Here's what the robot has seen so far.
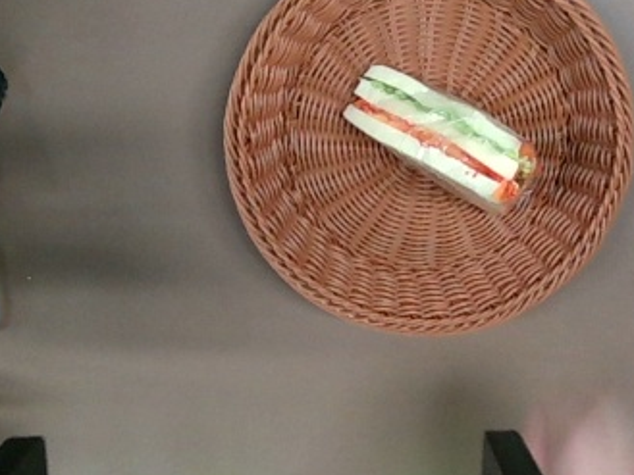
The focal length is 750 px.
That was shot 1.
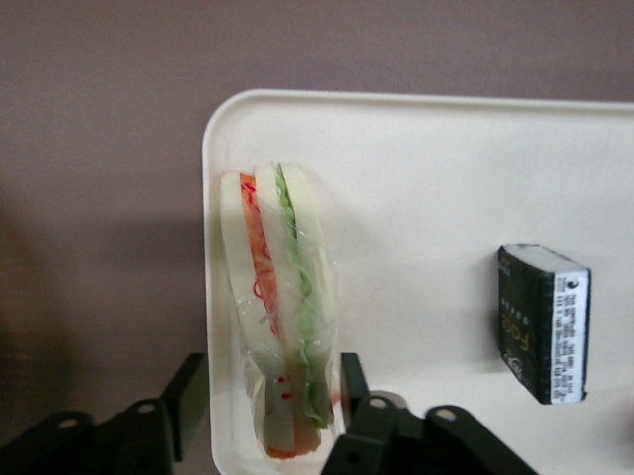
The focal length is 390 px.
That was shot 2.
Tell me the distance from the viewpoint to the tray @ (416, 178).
23.3 cm
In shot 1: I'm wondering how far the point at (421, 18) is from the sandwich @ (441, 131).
10.8 cm
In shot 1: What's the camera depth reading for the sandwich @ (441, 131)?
48.6 cm
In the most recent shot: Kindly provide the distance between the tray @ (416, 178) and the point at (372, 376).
13.4 cm
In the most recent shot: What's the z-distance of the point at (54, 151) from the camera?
23.5 cm
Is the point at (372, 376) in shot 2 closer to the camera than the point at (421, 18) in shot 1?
yes
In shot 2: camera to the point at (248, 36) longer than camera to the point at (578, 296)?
yes
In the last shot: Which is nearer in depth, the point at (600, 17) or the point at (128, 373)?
the point at (600, 17)
